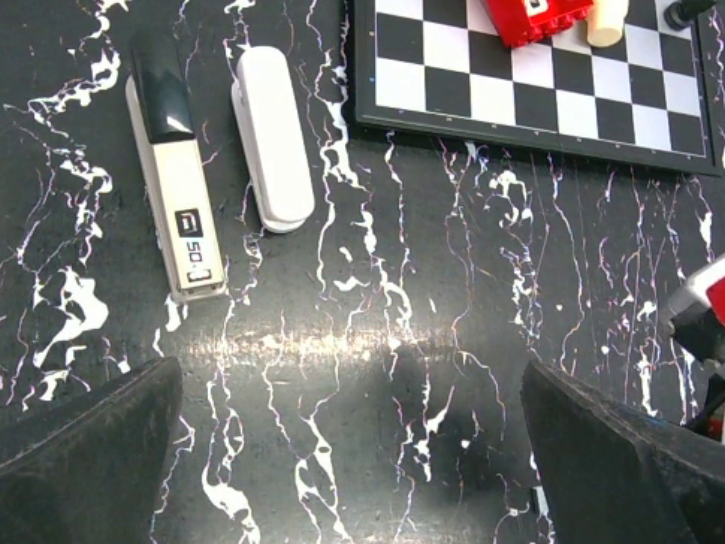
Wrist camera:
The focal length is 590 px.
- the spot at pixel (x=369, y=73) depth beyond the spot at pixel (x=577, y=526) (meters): 0.30
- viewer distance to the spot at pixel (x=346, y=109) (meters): 0.42
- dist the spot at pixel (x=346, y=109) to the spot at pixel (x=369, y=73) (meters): 0.03
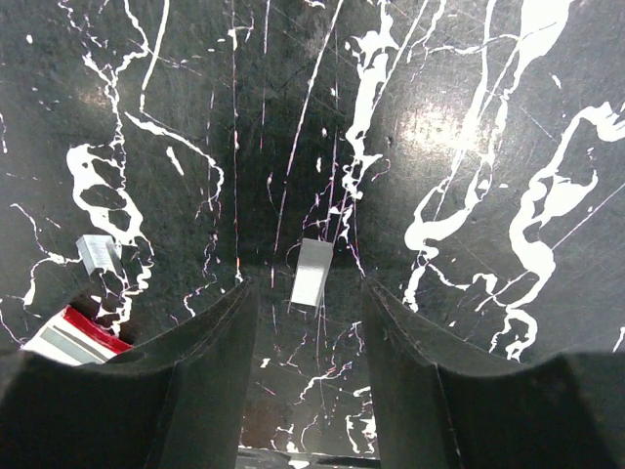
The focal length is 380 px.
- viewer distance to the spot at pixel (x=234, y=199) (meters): 0.15
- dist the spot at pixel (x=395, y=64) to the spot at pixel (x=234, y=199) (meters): 0.07
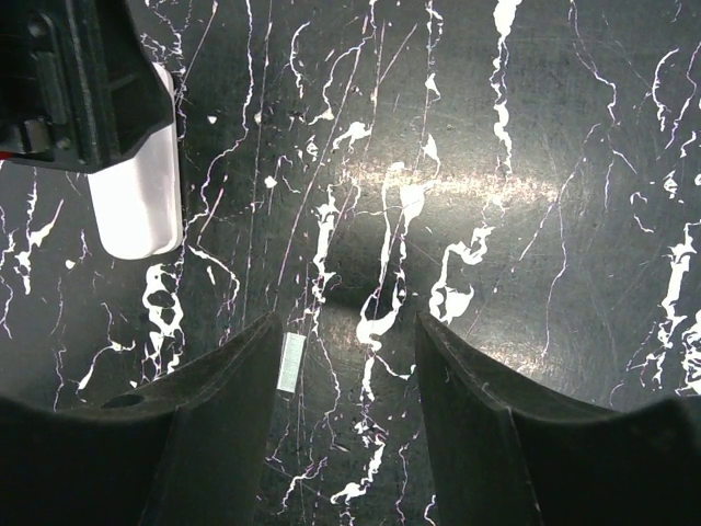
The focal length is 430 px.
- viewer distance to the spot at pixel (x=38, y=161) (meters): 0.13
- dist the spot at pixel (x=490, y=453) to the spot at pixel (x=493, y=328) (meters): 0.18
